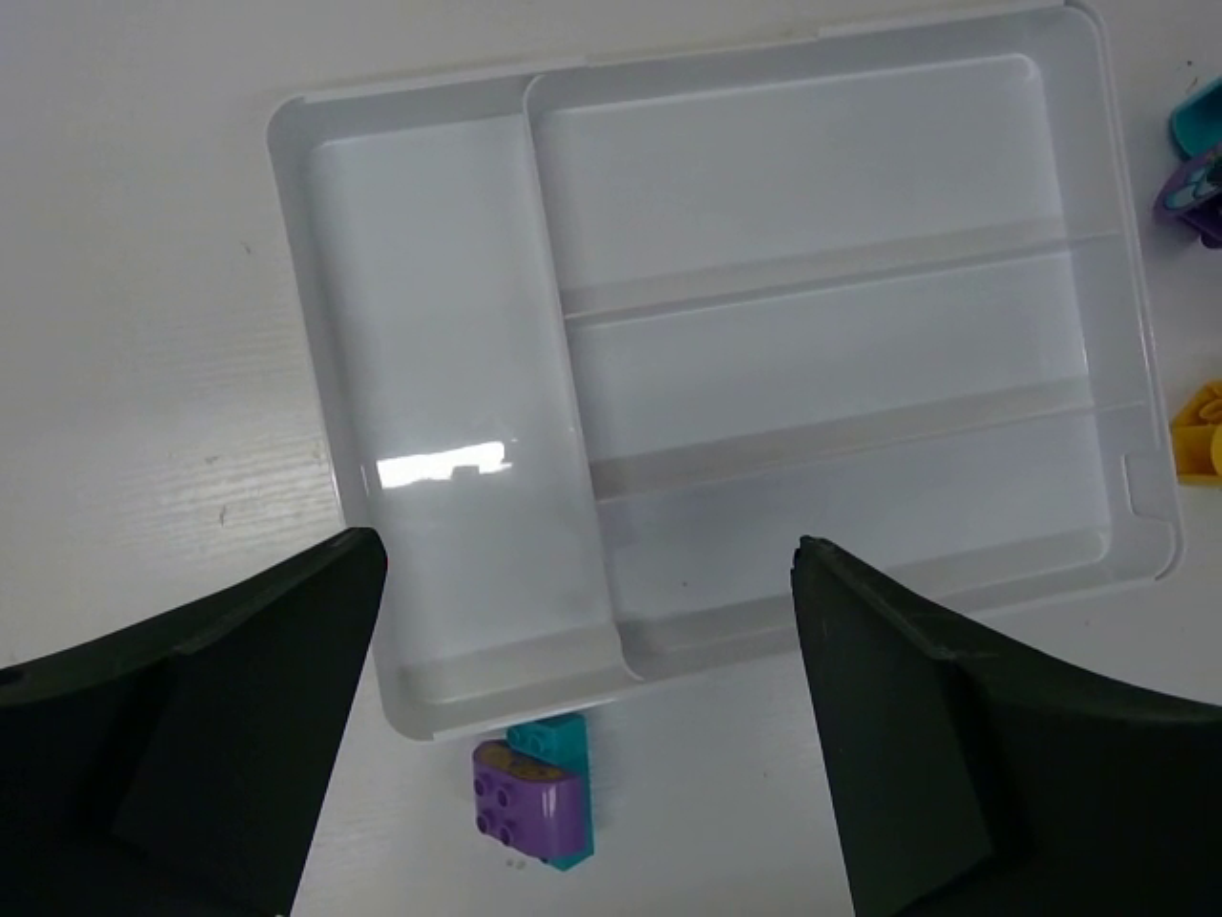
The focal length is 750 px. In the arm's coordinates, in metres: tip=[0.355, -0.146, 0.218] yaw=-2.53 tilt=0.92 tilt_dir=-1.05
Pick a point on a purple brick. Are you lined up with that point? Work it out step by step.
Purple brick: at (527, 801)
Spot straight below the gripper: (547, 514)
Offset right in the picture: about -0.008 m
Offset up in the picture: about -0.116 m
Picture right, in the arm's axes = (cos(yaw), sin(yaw)) = (cos(-2.53), sin(-2.53)) = (-0.819, -0.574)
Picture up, in the arm's axes = (-sin(yaw), cos(yaw)) = (0.574, -0.819)
Move = offset right * picture right + offset up * picture up = -0.008 * (-0.819, -0.574) + (-0.116) * (0.574, -0.819) = (-0.060, 0.100) m
Goal = tip + move = (0.355, -0.146) + (-0.060, 0.100) = (0.295, -0.046) m
Length of the move = sqrt((-0.060)^2 + 0.100^2) = 0.117 m
Lined up (within 0.02 m)? 0.117 >= 0.02, so no
